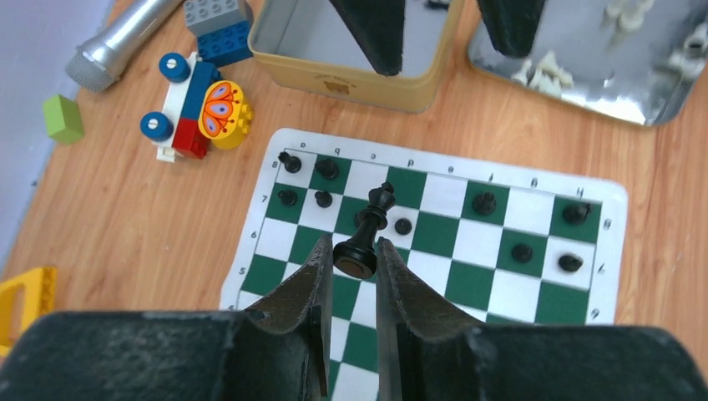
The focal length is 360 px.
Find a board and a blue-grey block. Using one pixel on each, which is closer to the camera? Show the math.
Board: at (458, 244), depth ≈ 31.9 cm
Blue-grey block: at (222, 18), depth ≈ 39.0 cm
Comparison: 31.9 < 39.0
Closer to the camera: board
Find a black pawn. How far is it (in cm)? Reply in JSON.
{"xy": [290, 162], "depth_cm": 35.7}
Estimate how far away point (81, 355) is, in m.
0.032
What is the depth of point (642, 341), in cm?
3.4
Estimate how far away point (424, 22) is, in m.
0.375
